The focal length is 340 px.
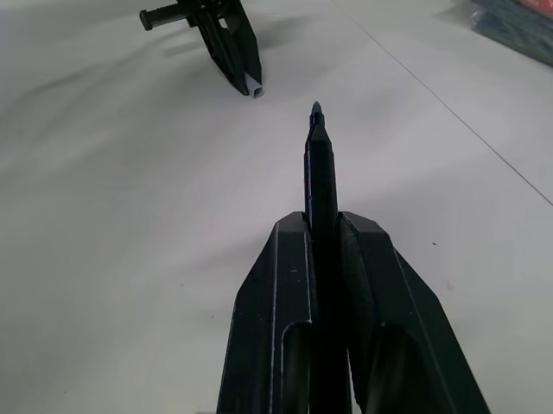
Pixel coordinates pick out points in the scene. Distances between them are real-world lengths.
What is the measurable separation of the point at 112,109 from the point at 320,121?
23.6cm

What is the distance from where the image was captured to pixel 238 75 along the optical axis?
28.5 centimetres

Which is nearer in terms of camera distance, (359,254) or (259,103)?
(359,254)

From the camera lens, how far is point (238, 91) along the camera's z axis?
0.302 m

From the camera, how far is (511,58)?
1.154ft

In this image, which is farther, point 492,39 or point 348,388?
point 492,39

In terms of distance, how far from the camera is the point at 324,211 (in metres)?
0.090

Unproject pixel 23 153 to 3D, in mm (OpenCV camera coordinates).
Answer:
(-187, -41, 254)

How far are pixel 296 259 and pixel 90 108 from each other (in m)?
0.282

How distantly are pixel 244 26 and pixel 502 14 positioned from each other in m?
0.236

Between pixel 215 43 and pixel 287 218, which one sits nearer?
pixel 287 218

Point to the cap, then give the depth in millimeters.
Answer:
[255,89], 296 millimeters

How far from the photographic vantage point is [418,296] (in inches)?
2.45

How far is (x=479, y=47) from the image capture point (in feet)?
1.193

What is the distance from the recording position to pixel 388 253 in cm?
6.9

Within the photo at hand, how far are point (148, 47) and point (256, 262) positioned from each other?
1.087 feet

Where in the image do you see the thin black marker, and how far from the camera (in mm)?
[319,164], 97 mm

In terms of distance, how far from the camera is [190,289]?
197 mm

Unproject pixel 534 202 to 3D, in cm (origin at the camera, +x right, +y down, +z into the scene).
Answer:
(19.8, -0.3, 25.5)
